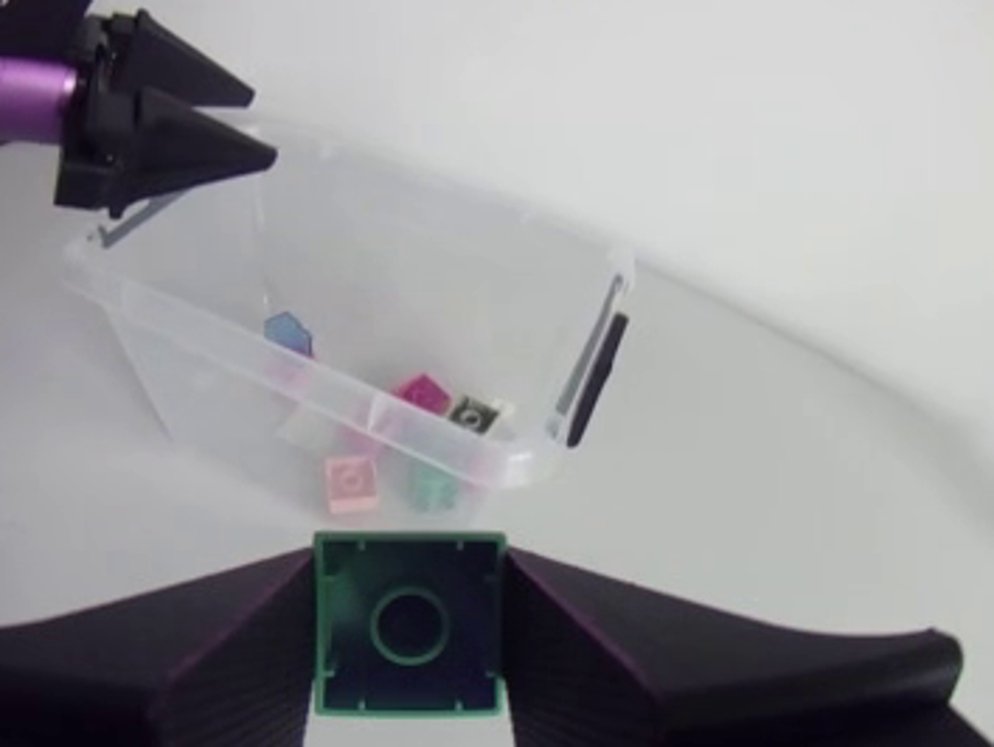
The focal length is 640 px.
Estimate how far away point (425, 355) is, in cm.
46.9
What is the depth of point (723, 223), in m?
0.575
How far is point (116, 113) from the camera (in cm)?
25.3
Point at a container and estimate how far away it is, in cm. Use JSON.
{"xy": [433, 282], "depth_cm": 42.7}
